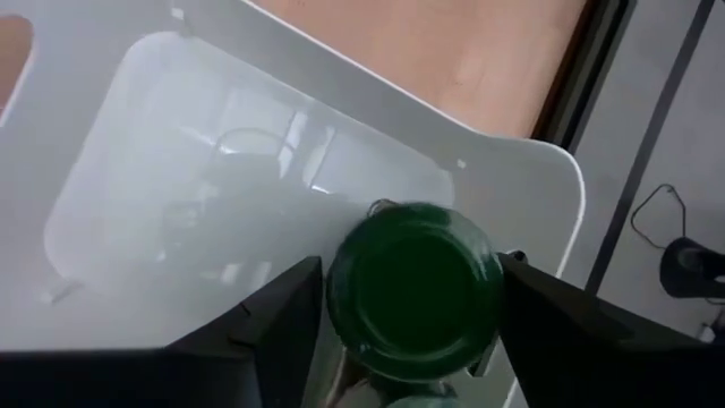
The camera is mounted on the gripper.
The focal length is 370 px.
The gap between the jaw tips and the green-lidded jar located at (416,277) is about 0.9in.
